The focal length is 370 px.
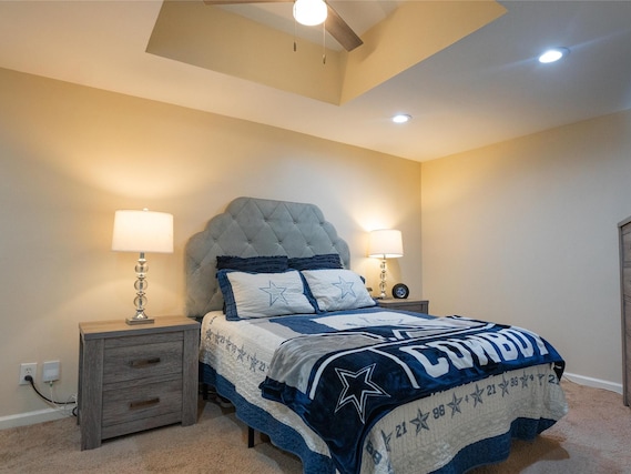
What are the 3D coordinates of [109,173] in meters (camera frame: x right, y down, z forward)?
(-1.49, -0.46, 2.76)

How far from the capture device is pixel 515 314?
11.8 feet

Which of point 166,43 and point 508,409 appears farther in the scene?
point 166,43

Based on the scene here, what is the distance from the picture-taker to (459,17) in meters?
2.05

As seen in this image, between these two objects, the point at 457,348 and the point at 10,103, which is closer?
the point at 457,348

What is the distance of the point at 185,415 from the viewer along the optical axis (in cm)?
238

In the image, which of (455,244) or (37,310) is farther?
(455,244)

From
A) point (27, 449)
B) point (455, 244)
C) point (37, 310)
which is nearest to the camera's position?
point (27, 449)

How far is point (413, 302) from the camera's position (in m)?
3.65

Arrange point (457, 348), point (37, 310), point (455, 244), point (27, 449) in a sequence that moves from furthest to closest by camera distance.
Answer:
point (455, 244)
point (37, 310)
point (27, 449)
point (457, 348)

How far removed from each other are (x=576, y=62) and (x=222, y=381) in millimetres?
2962

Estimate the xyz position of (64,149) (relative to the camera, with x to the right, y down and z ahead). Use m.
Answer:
(-1.70, -0.60, 2.61)

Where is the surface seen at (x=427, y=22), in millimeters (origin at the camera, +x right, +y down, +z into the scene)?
(684, -1303, 2255)

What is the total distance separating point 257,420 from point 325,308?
1.12m

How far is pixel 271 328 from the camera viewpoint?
223 centimetres

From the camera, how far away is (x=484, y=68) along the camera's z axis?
7.71ft

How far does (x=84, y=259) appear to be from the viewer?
2.65 m

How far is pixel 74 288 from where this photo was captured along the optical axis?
260 cm

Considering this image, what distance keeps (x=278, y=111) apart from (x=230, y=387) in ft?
7.09

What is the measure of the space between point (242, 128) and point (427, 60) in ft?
5.55

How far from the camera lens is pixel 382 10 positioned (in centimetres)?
251

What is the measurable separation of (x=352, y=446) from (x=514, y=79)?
8.09 feet

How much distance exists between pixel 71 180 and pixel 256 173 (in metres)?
1.38
